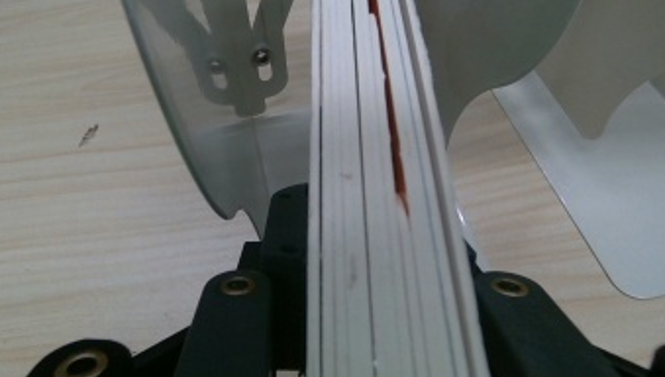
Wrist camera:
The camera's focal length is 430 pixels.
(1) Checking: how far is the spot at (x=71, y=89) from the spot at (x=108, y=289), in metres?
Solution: Roughly 0.135 m
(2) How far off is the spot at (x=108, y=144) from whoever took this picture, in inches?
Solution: Roughly 8.7 in
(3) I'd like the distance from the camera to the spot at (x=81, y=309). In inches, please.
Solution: Roughly 6.7 in
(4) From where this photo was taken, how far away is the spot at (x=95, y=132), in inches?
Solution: Roughly 8.9 in
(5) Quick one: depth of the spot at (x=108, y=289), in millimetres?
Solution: Roughly 176 mm
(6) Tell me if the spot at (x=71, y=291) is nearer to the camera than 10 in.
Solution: Yes
